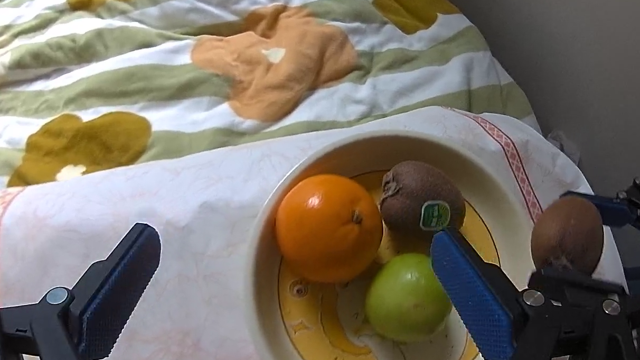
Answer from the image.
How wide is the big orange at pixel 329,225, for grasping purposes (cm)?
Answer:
5.8
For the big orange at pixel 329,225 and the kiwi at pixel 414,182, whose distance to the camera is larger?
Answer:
kiwi
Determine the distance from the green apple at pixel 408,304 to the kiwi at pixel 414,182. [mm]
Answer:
73
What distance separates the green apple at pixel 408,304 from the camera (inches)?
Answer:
5.5
